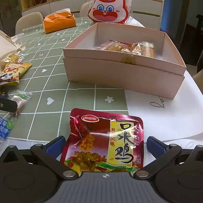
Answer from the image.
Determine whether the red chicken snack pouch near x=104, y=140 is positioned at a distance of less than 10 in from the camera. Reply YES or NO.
YES
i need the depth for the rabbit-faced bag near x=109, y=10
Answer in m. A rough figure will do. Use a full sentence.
The camera is separated from the rabbit-faced bag near x=109, y=10 by 0.45 m.
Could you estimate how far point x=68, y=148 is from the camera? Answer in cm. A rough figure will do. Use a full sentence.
Seen from the camera, point x=68, y=148 lies at a depth of 13 cm.
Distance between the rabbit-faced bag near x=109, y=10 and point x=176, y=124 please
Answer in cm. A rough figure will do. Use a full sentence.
The distance from the rabbit-faced bag near x=109, y=10 to point x=176, y=124 is 54 cm.
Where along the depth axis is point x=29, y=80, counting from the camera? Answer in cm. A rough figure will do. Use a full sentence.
From the lens, point x=29, y=80 is about 24 cm away.
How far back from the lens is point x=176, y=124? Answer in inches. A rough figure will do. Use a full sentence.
From where the picture was taken, point x=176, y=124 is about 6 in away.
